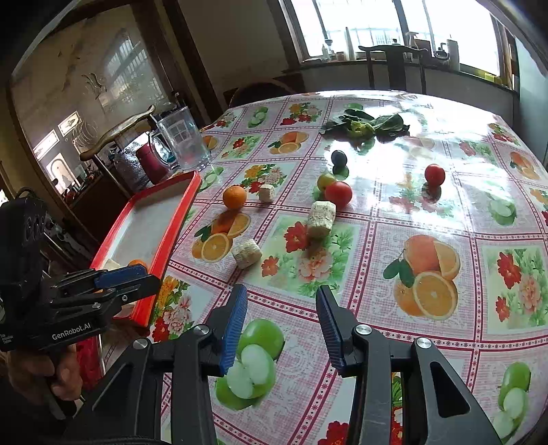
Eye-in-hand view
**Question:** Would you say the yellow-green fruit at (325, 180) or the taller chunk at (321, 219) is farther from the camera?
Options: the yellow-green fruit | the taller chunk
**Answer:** the yellow-green fruit

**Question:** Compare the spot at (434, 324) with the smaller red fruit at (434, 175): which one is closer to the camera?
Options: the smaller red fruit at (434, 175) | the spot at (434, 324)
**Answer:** the spot at (434, 324)

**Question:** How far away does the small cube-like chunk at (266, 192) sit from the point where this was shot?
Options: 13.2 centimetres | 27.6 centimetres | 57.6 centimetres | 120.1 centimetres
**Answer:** 27.6 centimetres

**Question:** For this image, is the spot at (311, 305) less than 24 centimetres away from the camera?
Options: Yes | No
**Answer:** Yes

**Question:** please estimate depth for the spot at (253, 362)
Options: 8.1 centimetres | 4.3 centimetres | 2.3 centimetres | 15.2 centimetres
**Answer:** 15.2 centimetres

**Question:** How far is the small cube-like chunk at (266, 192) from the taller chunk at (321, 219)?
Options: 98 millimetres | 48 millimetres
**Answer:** 98 millimetres

